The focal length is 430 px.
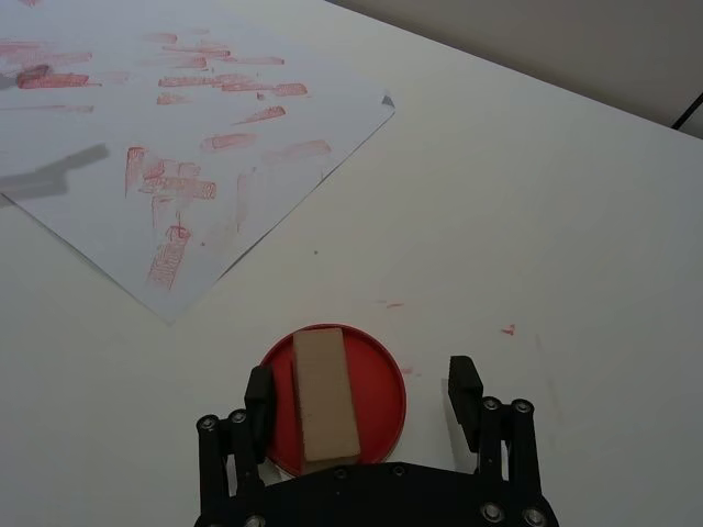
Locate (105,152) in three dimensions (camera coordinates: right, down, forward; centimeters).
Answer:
(-14.4, -6.5, 24.9)

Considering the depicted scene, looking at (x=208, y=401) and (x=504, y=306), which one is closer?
(x=208, y=401)

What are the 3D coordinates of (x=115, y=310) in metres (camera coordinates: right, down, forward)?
(-0.112, 0.022, 0.201)

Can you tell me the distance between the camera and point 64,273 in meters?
0.208

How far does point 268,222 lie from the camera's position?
0.237 m

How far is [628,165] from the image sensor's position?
295 mm

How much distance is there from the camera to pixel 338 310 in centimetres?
21.3

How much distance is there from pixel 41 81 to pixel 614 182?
0.378 metres

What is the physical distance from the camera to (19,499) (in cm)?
15.9

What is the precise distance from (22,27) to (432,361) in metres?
0.351

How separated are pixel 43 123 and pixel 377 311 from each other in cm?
22.8

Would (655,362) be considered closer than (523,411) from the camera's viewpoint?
No

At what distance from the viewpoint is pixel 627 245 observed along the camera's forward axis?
0.257m

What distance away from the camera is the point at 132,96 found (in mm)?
274

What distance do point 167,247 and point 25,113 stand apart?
13.5cm

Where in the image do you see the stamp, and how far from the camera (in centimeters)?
(325, 392), 16.3 centimeters

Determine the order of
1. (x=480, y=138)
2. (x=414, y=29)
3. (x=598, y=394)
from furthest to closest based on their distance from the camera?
(x=414, y=29) → (x=480, y=138) → (x=598, y=394)

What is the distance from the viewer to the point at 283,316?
208 mm
